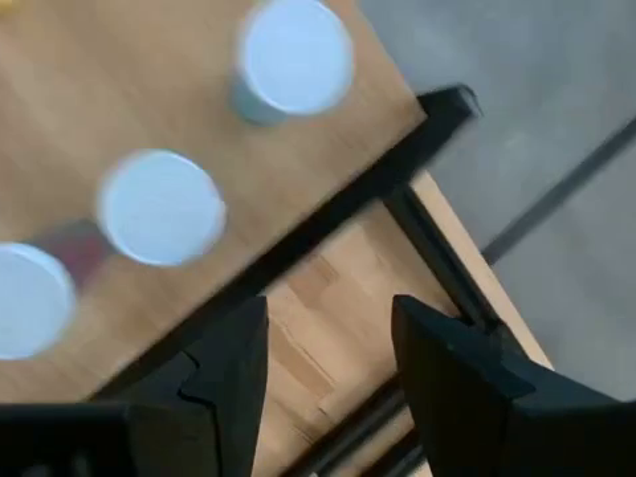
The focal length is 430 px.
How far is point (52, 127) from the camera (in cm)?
14.3
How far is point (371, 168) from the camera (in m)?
0.139
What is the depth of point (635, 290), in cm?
146.5
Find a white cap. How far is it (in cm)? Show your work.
Pixel: (3, 298)
Edges: (3, 243), (3, 359)
Size in pixels = 359 - 243 = 116 px
Physical size ≈ 2.7 cm
Distance = focal length · physical size / size in pixels = 430 · 2.7 / 116 = 10.0 cm
